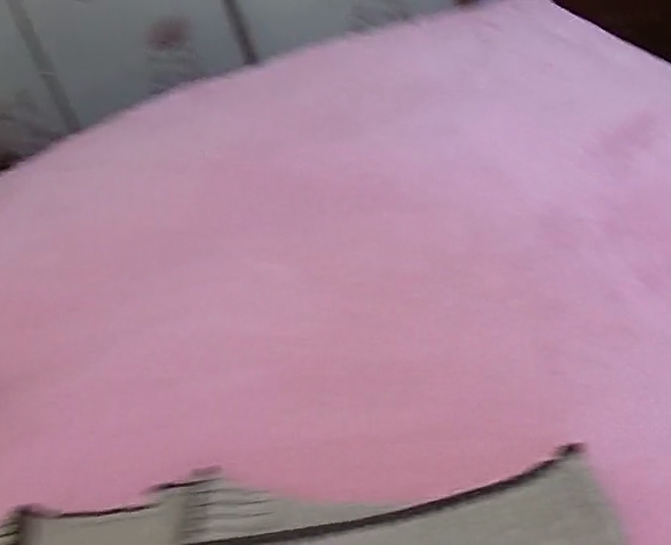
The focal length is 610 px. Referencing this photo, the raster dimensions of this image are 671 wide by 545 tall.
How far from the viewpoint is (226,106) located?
1.048 m

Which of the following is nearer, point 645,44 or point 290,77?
point 290,77

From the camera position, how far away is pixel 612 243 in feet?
1.232

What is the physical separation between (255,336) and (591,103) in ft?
1.395

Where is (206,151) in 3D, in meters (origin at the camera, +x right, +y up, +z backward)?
(-0.182, 0.179, -0.845)

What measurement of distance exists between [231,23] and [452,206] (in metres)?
1.637

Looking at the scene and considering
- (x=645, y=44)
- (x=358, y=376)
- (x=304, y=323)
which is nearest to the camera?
(x=358, y=376)

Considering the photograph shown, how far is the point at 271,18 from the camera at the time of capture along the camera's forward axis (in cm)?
184.6

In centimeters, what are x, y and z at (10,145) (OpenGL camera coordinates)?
(-124.4, 56.3, -209.0)

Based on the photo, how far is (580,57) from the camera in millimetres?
729

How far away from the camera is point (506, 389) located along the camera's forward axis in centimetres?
30.3

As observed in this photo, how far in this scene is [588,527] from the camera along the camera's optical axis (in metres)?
0.199

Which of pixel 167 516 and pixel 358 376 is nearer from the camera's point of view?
pixel 167 516

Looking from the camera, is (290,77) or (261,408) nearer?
(261,408)

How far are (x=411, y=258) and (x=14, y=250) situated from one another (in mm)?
684

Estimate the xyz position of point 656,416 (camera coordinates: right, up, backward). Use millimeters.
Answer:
(155, -62, -256)

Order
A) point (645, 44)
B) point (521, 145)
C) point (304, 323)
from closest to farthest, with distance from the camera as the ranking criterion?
point (304, 323) < point (521, 145) < point (645, 44)

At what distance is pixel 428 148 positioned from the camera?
59.5 cm

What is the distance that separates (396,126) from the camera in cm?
67.7

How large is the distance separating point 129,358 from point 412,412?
0.807ft

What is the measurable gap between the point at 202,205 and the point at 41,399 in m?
0.289

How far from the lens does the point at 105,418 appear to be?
0.397 metres

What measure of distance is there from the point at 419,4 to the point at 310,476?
5.985ft
